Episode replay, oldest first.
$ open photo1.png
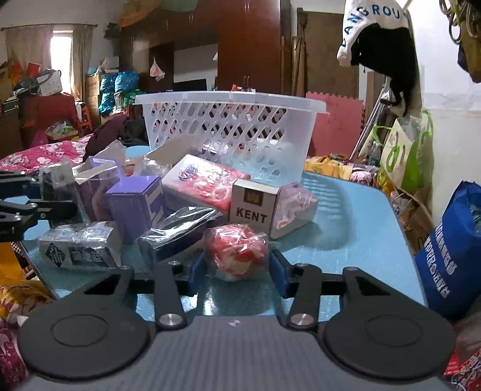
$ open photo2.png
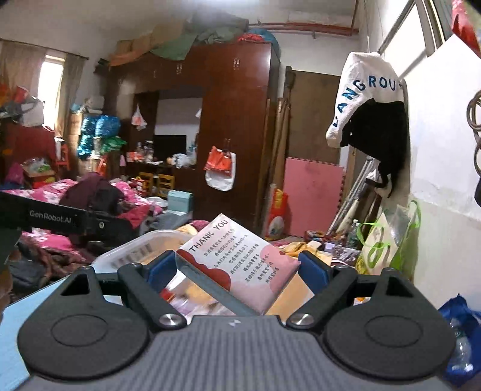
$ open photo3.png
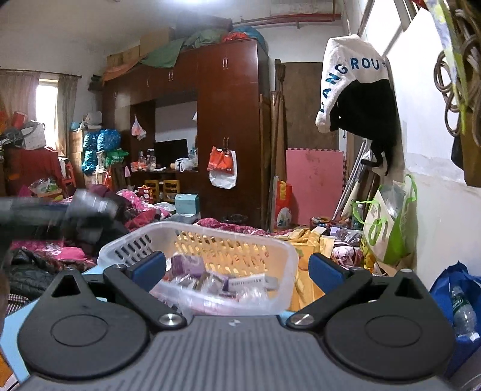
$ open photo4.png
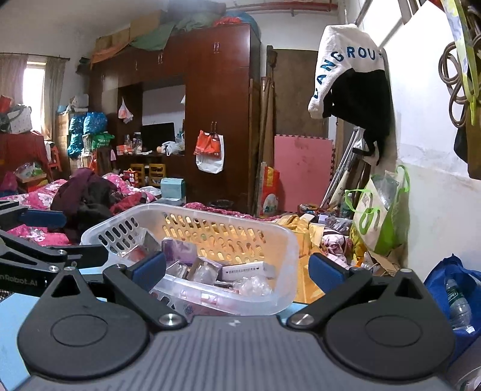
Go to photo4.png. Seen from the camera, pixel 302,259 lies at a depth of 0.84 m.
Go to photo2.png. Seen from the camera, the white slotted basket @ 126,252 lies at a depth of 0.30 m.
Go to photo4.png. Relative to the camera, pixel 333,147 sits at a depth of 2.54 m.
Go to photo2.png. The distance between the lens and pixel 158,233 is 0.37 m.
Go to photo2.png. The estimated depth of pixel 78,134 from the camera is 2.69 m.
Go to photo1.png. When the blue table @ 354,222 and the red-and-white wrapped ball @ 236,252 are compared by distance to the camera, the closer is the red-and-white wrapped ball.
